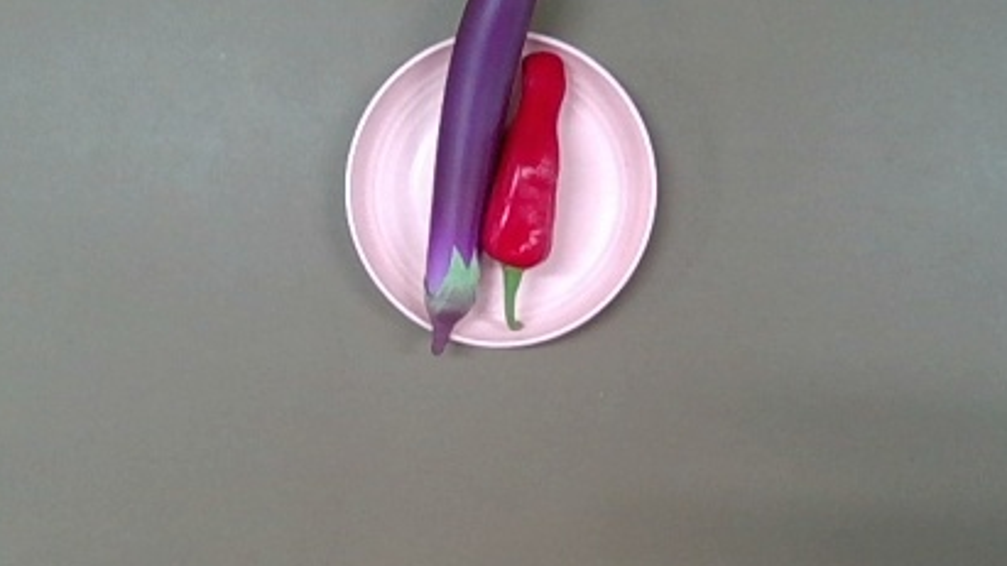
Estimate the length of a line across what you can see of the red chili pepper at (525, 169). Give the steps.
Real size ~ 16.3 cm
Edge pixels: (506, 314), (541, 51)
Size in pixels = sqrt((541 - 506)**2 + (314 - 51)**2) = 265 px
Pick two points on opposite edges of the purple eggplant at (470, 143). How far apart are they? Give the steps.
Real size ~ 3.7 cm
Edge pixels: (438, 137), (498, 149)
Size in pixels = sqrt((498 - 438)**2 + (149 - 137)**2) = 61 px
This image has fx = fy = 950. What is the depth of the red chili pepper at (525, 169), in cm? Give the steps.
Depth = focal length * real size / size in pixels = 950 * 16.3 / 265 = 58.4 cm
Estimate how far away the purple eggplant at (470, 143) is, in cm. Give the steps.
Depth = focal length * real size / size in pixels = 950 * 3.7 / 61 = 57.6 cm
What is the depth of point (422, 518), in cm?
66.6
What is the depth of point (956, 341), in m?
0.625
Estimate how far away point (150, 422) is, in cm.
66.6
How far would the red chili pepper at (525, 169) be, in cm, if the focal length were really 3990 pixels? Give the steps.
Depth = focal length * real size / size in pixels = 3990 * 16.3 / 265 = 245.4 cm
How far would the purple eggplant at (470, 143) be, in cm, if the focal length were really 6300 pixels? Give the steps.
Depth = focal length * real size / size in pixels = 6300 * 3.7 / 61 = 382.1 cm
